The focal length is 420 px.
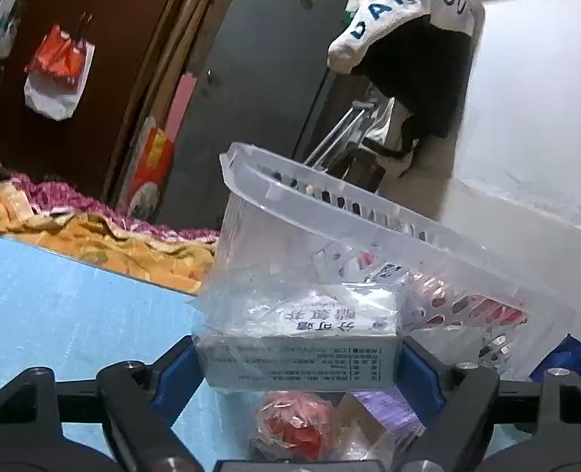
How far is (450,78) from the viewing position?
4.105 ft

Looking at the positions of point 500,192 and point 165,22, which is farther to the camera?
point 165,22

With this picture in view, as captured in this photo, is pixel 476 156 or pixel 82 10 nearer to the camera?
pixel 476 156

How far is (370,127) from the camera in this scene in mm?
1468

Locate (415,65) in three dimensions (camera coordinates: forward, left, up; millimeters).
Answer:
(1184, -384, 529)

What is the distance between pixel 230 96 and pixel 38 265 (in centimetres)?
240.2

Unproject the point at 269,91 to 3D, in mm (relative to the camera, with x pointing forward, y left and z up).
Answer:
(2556, 137, 916)

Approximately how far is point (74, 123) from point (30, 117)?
269 mm

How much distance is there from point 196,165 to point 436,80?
1.708 m

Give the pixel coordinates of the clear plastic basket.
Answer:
(387, 243)

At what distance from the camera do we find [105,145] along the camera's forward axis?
81.31 inches

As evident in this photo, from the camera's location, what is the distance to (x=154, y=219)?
8.284 feet

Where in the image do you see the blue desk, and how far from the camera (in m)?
(14, 317), 0.208 m

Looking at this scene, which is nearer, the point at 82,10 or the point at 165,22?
the point at 82,10

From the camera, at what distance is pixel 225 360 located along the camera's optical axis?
130mm

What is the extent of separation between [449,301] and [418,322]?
2.3 centimetres

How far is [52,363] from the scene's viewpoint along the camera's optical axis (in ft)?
0.628

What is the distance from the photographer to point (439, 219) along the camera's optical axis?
1244 mm

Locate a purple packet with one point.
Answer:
[390, 410]

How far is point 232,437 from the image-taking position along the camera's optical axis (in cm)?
20.2
